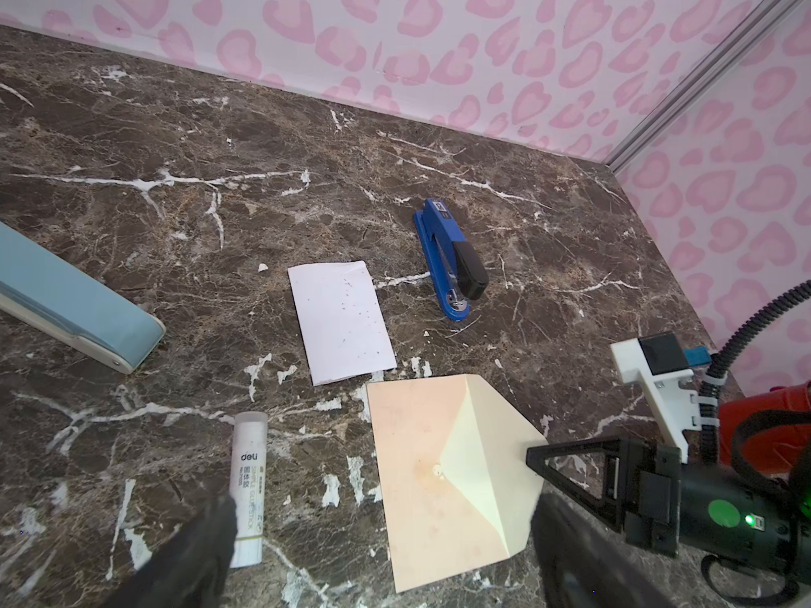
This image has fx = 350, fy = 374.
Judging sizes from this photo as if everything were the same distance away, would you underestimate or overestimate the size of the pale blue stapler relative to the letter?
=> Overestimate
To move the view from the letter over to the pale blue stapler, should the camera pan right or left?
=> Left
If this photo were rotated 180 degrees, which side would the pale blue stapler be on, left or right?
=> Right
